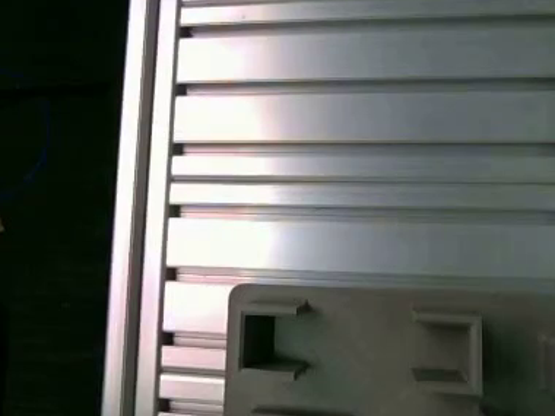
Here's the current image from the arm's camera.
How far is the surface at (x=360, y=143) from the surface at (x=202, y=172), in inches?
~3.8 inches

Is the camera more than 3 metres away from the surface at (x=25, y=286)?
no

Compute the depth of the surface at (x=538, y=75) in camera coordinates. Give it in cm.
About 32.5 centimetres from the camera.

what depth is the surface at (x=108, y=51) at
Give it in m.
1.308 metres, roughly.

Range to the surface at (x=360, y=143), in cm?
Maybe 33.5 centimetres.

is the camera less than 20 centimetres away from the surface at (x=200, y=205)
no

